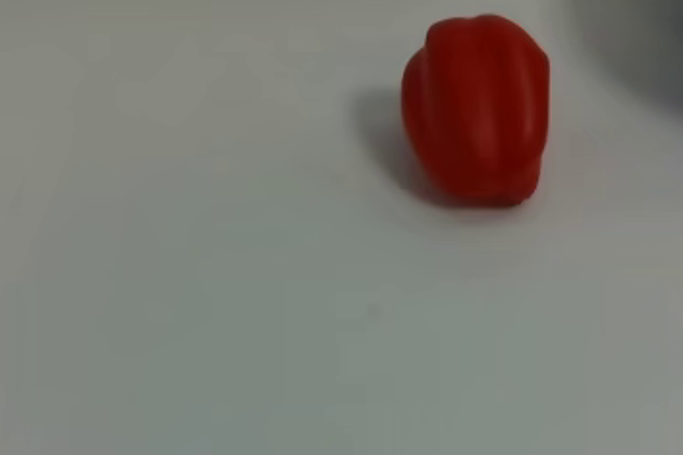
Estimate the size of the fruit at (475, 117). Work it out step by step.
Physical size ≈ 8.3 cm
Opposite edges: (475, 18), (475, 201)
Size in the image = 201 - 18 = 183 px
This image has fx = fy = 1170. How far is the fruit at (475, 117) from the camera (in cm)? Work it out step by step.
Depth = focal length · physical size / size in the image = 1170 · 8.3 / 183 = 53.1 cm
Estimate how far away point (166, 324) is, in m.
0.505
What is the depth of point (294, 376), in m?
0.485
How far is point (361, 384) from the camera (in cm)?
48.2
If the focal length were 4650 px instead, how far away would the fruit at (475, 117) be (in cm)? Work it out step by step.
Depth = focal length · physical size / size in the image = 4650 · 8.3 / 183 = 210.9 cm
